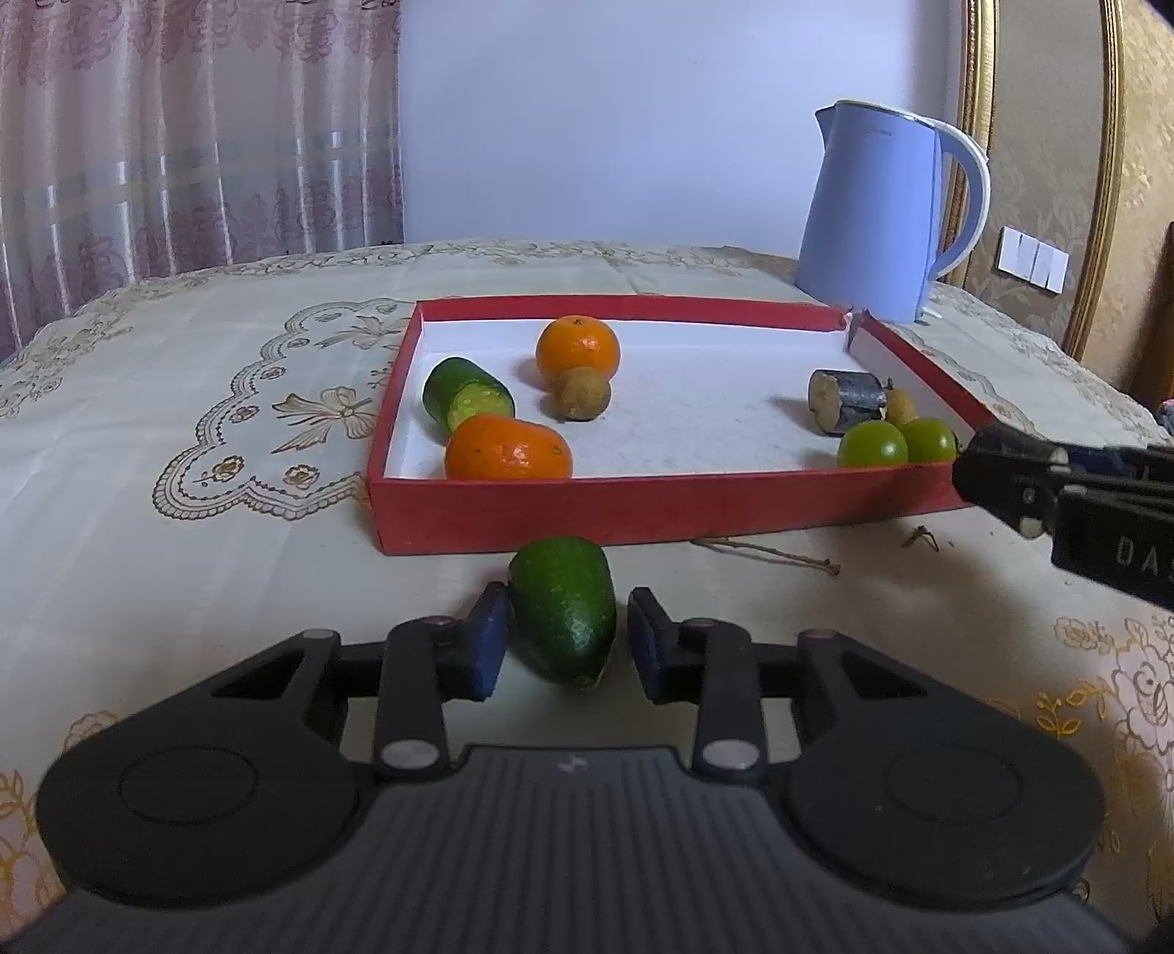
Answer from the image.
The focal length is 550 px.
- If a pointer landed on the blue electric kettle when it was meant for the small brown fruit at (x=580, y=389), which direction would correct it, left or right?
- left
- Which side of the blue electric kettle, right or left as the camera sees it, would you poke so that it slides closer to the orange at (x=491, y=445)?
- right
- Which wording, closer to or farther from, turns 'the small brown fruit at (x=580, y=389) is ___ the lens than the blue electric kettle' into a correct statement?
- closer to
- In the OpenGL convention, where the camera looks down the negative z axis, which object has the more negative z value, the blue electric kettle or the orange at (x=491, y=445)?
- the blue electric kettle
